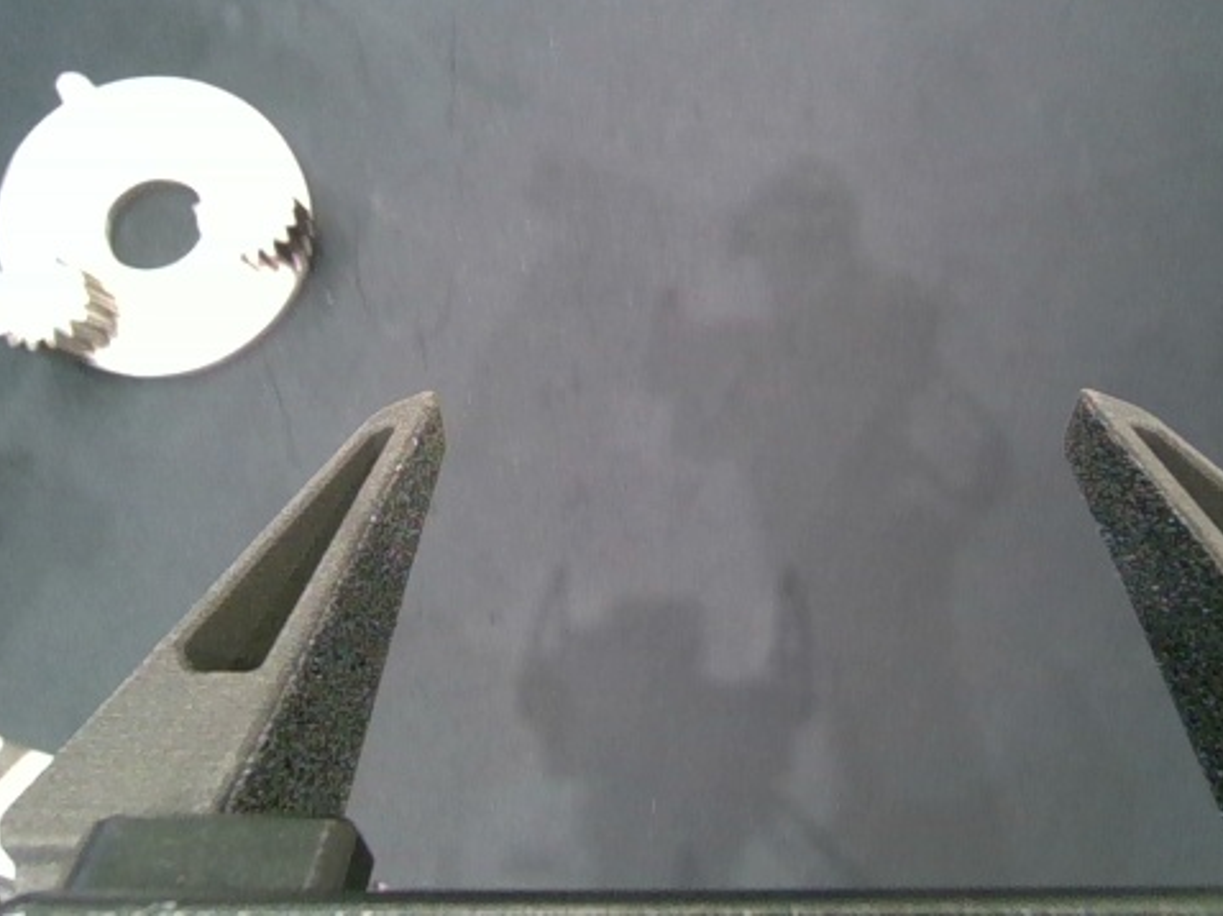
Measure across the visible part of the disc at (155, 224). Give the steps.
Real span ≈ 14.3 cm
Opposite edges: (24, 143), (285, 305)
Apparent span = √((285 - 24)² + (305 - 143)²) = 307 px
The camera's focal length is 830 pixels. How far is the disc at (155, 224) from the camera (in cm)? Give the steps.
Distance from the camera = focal length · real span / apparent span = 830 · 14.3 / 307 = 38.7 cm
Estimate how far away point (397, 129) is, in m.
0.397
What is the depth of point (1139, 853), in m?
0.369
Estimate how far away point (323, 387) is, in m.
0.379
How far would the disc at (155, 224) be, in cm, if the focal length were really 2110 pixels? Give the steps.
Distance from the camera = focal length · real span / apparent span = 2110 · 14.3 / 307 = 98.3 cm
